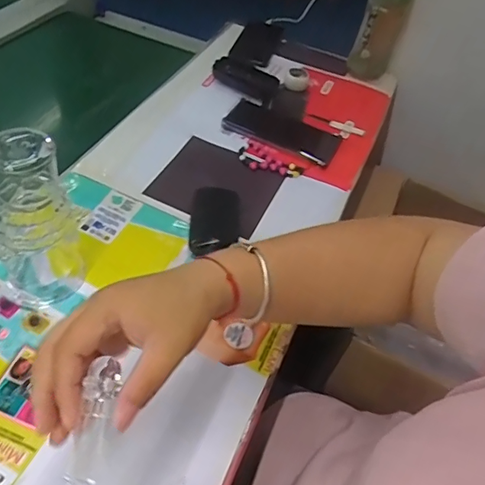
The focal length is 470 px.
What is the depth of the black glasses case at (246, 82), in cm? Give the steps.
Endpoints: (214, 62), (276, 93)
True size ≈ 11.3 cm
Size in pixels = sqrt((276 - 214)^2 + (93 - 62)^2) = 69 px
Distance from the camera = focal length * true size / size in pixels = 470 * 11.3 / 69 = 77.0 cm
